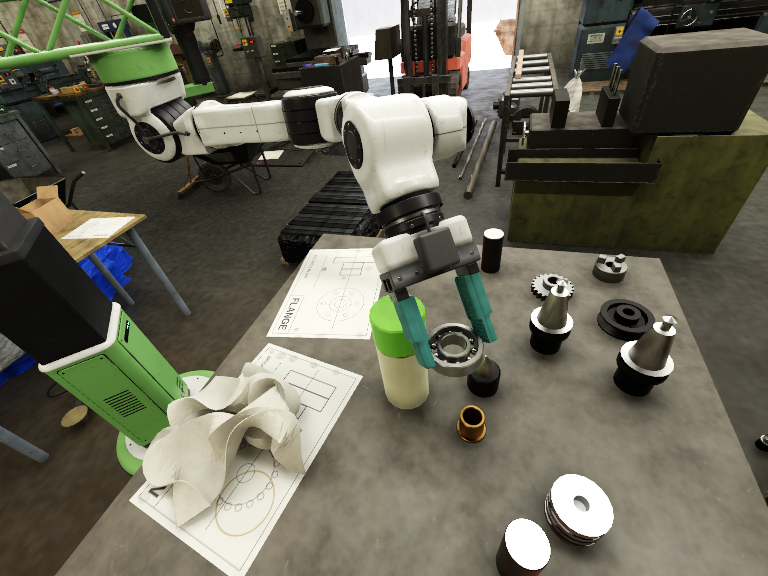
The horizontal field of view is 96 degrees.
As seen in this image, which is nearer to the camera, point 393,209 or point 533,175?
point 393,209

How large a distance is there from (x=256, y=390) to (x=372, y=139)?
40.1cm

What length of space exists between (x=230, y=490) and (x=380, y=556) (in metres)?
0.220

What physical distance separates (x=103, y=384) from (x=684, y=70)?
268.4cm

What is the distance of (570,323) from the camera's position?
0.539m

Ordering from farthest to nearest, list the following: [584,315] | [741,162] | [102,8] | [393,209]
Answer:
1. [102,8]
2. [741,162]
3. [584,315]
4. [393,209]

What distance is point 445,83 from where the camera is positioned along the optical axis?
497.7cm

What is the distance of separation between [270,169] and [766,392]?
15.118ft

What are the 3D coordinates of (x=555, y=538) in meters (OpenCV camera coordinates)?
(0.193, 0.283, 0.387)

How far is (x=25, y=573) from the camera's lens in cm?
131.7

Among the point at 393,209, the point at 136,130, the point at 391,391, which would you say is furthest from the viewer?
the point at 136,130

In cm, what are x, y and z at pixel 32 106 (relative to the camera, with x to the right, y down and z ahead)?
(-697.6, -360.2, 681.5)

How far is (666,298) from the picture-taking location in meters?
0.632

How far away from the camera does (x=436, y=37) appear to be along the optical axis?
15.407 ft

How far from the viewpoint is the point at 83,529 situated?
4.629 feet

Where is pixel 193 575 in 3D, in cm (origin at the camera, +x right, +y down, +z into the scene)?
(-22.3, 33.6, 40.1)

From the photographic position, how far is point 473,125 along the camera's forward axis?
1.212ft

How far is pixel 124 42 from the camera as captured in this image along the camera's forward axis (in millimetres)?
601

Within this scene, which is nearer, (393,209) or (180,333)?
(393,209)

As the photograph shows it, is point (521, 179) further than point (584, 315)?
Yes

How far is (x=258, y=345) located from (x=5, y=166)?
654.8 centimetres

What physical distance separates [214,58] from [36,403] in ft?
28.688

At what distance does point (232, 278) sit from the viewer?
2.627m
